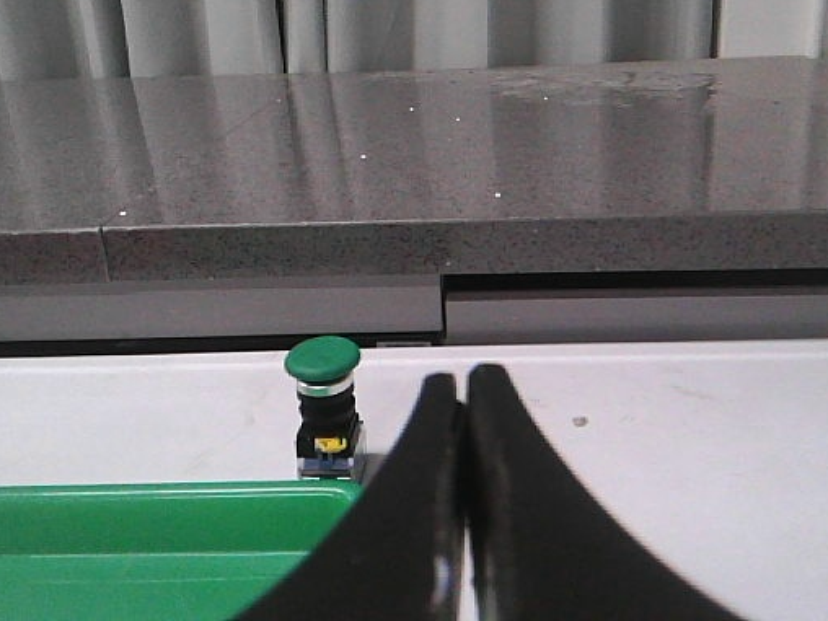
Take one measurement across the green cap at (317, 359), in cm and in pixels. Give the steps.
True span ≈ 3.8 cm
Edges: (286, 359), (359, 359)
Apparent span = 359 - 286 = 73 px
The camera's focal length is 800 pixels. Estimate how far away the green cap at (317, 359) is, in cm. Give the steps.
Depth = focal length · true span / apparent span = 800 · 3.8 / 73 = 41.6 cm
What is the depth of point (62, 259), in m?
0.547
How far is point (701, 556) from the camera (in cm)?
37.6
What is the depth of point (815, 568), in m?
0.368
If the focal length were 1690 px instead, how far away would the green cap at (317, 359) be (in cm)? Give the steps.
Depth = focal length · true span / apparent span = 1690 · 3.8 / 73 = 88.0 cm
